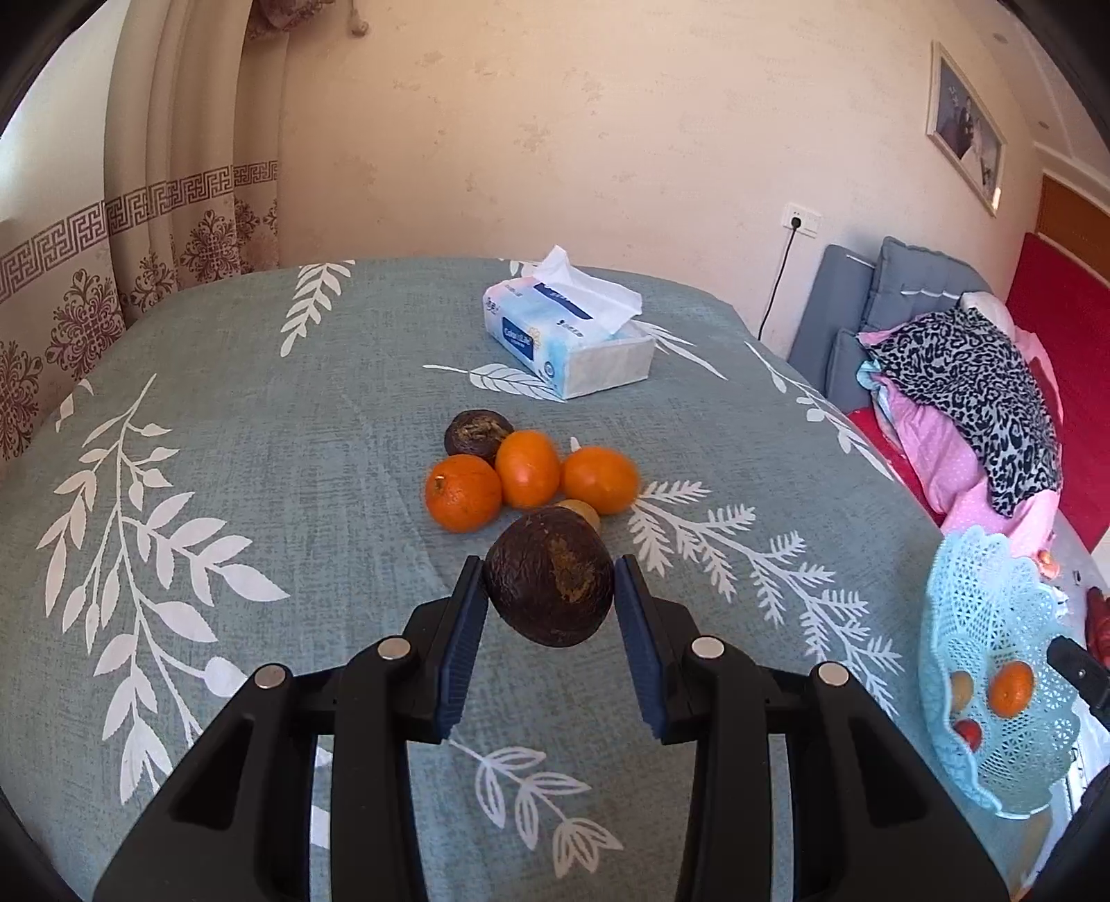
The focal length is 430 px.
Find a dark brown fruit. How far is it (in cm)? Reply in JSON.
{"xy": [549, 568], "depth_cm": 11.3}
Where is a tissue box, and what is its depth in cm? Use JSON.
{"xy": [545, 330], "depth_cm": 30.3}
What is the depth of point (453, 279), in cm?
41.6
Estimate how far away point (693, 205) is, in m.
1.03
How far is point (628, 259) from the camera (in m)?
1.10
